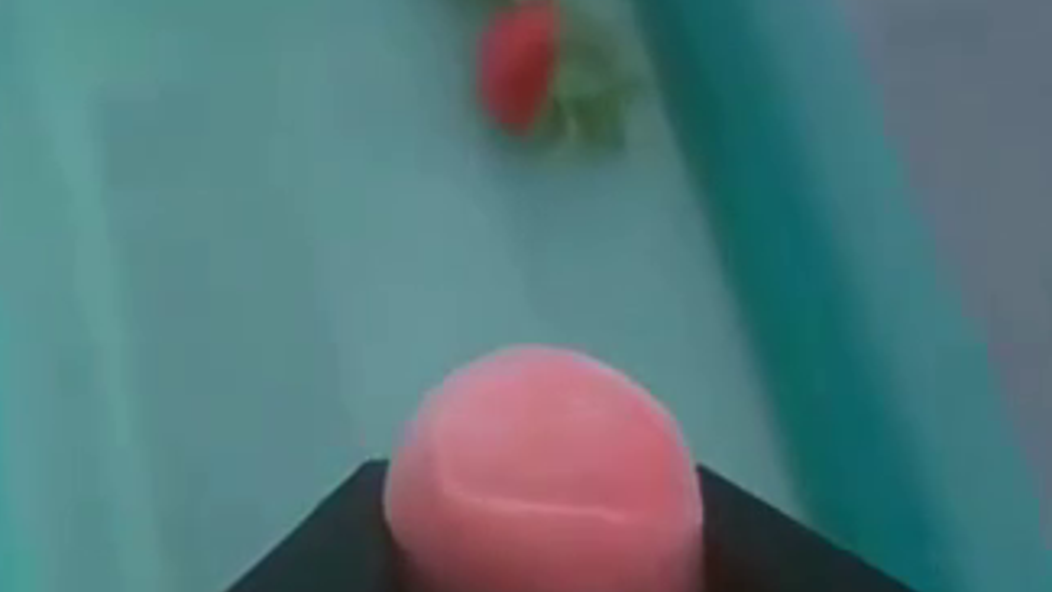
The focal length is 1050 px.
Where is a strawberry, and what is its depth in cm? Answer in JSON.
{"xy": [551, 79], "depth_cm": 24.3}
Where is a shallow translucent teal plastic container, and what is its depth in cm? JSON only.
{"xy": [205, 221], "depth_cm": 24.3}
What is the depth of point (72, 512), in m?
0.22
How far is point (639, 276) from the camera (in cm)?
25.1
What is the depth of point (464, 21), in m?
0.27
